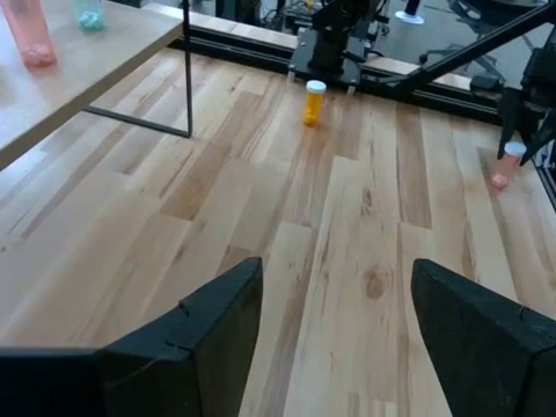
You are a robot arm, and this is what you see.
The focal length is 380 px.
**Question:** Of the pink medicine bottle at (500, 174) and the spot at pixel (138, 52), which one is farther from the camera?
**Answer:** The pink medicine bottle at (500, 174).

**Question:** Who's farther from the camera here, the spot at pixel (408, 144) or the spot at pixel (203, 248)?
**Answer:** The spot at pixel (408, 144).

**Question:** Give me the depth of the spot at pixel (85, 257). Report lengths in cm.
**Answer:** 35.9 cm.

